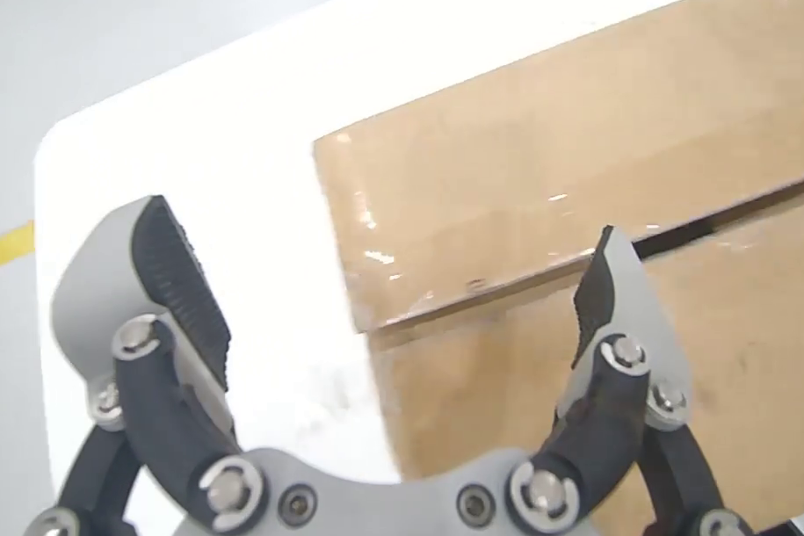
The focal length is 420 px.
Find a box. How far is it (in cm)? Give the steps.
Position in the image: (756, 117)
Edges: (593, 34), (768, 525)
Size in the image = √((768 − 593)² + (525 − 34)²) = 521 px
Physical size ≈ 23.4 cm
Depth = focal length × physical size ÷ size in the image = 420 × 23.4 ÷ 521 = 18.9 cm
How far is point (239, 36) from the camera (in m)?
1.319
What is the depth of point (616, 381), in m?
0.078
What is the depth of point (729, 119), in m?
0.203
